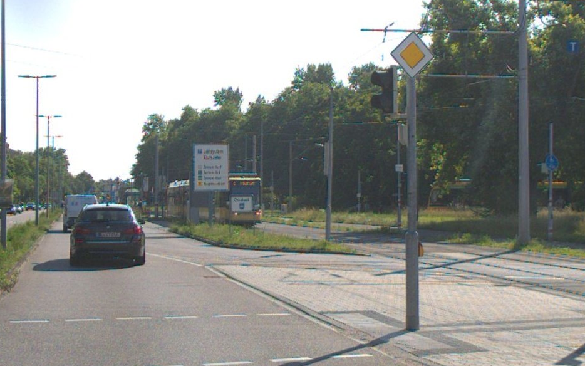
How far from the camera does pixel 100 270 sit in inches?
886

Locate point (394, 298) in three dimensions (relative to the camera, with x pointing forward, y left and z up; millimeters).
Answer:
(16762, -1659, -1800)

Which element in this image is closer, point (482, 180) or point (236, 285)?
point (236, 285)

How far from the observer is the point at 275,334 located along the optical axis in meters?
11.7

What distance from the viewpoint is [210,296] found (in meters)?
16.4

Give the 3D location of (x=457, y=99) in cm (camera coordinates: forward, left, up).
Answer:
(6207, -993, 481)

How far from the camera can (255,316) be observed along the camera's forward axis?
1369 cm

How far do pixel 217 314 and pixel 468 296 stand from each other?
5380mm

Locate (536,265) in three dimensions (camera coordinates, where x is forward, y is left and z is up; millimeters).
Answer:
(26799, -6327, -2042)

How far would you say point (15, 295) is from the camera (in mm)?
16069

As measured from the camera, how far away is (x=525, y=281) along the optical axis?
21513mm

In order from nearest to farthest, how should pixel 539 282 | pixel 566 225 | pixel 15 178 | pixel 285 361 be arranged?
pixel 285 361
pixel 539 282
pixel 15 178
pixel 566 225

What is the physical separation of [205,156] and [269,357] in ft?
145

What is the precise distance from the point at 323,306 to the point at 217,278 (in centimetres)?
597

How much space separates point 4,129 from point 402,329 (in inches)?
775

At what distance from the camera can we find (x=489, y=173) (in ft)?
197

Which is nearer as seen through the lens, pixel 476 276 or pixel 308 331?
pixel 308 331

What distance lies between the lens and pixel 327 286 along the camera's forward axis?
1865 centimetres

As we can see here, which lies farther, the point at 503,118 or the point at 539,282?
the point at 503,118

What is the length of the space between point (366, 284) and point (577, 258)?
12.0 meters

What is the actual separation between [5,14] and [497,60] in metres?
34.1

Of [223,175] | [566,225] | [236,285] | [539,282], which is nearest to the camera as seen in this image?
[236,285]

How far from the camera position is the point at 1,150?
2902 centimetres
